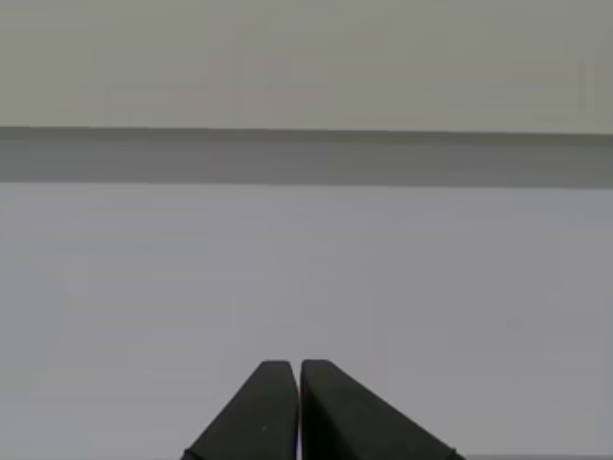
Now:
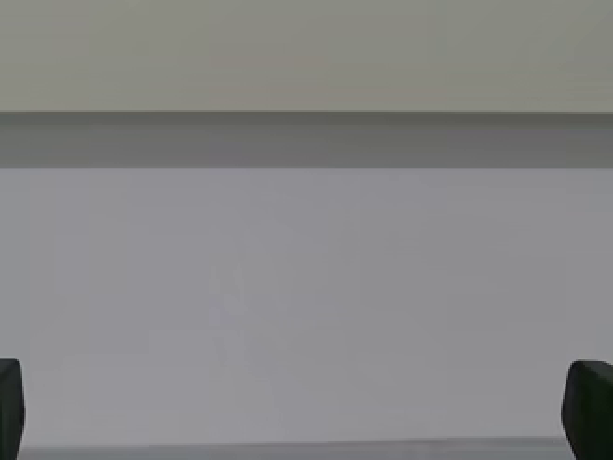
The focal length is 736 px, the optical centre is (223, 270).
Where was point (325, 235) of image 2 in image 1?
[322, 250]
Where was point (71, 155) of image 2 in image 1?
[70, 169]
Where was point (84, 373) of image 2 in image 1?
[80, 386]
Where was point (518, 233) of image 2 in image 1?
[515, 250]
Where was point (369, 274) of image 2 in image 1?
[366, 290]
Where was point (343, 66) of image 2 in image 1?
[341, 82]
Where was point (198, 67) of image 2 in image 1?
[197, 83]
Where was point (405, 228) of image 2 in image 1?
[402, 243]
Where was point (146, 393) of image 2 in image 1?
[142, 407]
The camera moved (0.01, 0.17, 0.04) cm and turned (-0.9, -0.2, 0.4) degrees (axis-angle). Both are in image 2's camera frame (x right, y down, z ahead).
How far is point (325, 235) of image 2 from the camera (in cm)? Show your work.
Match in image 1: (322, 250)
Lens distortion: small
Without the rotation = (322, 250) rotated by (0.9, 0.2, -0.4) degrees = (324, 238)
Disparity in y = 238 - 235 = 3 px, too small to triangulate
Estimated depth ≈ 54.1 cm
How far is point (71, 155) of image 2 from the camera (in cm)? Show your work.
Match in image 1: (70, 169)
Lens distortion: small
Without the rotation = (70, 169) rotated by (0.9, 0.2, -0.4) degrees = (72, 158)
Disparity in y = 158 - 155 = 3 px, too small to triangulate
Estimated depth ≈ 51.0 cm
